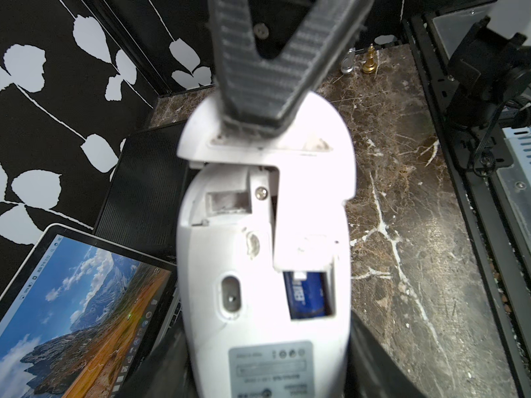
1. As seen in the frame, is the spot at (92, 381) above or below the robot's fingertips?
The spot at (92, 381) appears below the robot's fingertips in the frame.
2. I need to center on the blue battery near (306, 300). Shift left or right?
Right for the blue battery near (306, 300).
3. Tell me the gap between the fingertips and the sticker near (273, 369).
My estimate: 2.6 cm.
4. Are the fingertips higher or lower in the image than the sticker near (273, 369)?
The fingertips are higher in the image.
